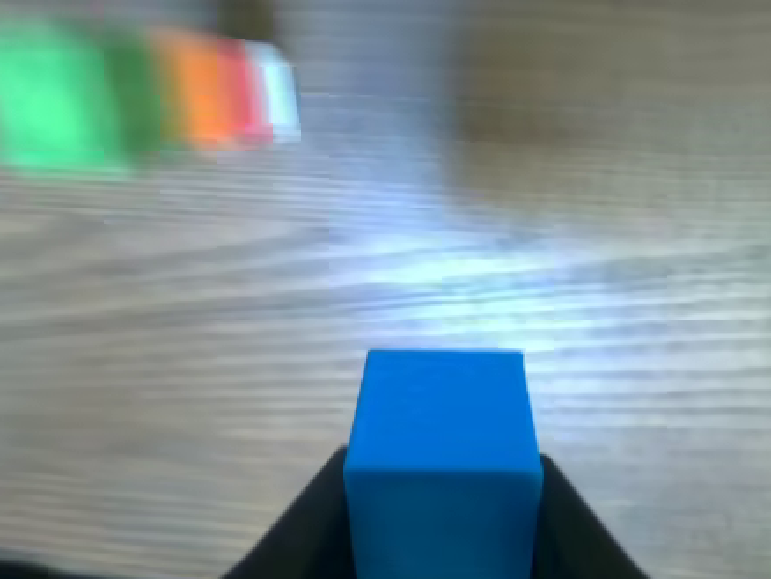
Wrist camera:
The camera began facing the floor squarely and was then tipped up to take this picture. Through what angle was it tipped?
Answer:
26°
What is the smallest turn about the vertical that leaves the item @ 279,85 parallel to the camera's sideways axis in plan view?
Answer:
75°
